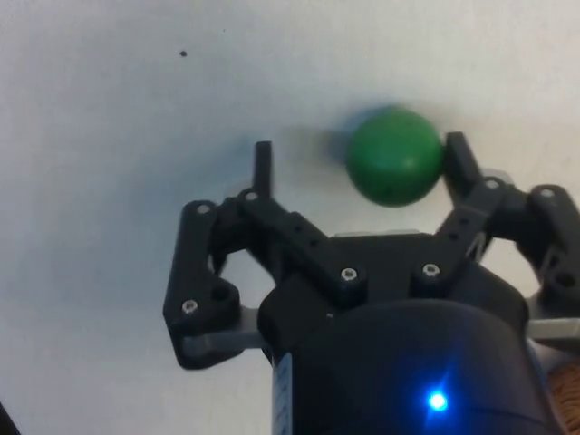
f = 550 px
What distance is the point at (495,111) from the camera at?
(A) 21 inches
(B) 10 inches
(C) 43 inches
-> (B)
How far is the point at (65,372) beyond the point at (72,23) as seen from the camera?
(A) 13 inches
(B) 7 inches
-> (B)
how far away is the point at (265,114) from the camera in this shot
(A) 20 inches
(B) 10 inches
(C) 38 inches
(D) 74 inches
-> (B)
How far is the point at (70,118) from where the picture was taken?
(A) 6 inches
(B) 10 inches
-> (B)
